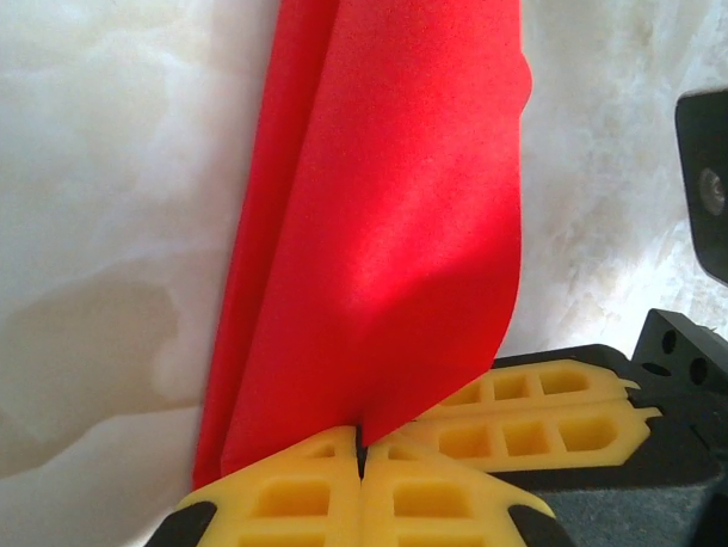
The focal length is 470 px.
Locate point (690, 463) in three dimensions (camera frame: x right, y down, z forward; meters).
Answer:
(0.054, 0.032, 0.077)

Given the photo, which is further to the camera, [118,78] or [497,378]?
[497,378]

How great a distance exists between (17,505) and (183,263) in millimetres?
44

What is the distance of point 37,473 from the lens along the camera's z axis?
0.232 feet

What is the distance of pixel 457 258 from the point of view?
87mm

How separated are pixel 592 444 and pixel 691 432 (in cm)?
1.7

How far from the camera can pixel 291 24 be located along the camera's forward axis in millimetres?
82

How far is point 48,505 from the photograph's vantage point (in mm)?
72

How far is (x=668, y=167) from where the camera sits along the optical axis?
22.9 cm

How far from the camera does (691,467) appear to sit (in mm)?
77

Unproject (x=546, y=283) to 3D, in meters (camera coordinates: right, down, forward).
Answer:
(0.065, 0.004, 0.167)

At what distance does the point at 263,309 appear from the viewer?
83 mm

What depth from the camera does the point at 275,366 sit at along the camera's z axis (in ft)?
0.273

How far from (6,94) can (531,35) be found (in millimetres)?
127

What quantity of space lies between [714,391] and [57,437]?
13.1 cm

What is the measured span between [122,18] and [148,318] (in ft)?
0.149

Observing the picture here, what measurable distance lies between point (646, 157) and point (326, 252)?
0.615 feet

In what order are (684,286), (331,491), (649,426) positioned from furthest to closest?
(684,286), (649,426), (331,491)

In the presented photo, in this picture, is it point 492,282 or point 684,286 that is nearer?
point 492,282

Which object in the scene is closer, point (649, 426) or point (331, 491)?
point (331, 491)

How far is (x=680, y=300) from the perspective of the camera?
288 millimetres

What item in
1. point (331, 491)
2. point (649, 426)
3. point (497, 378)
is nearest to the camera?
point (331, 491)

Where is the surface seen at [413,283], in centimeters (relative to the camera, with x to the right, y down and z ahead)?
(0.9, 0.2, 8.5)
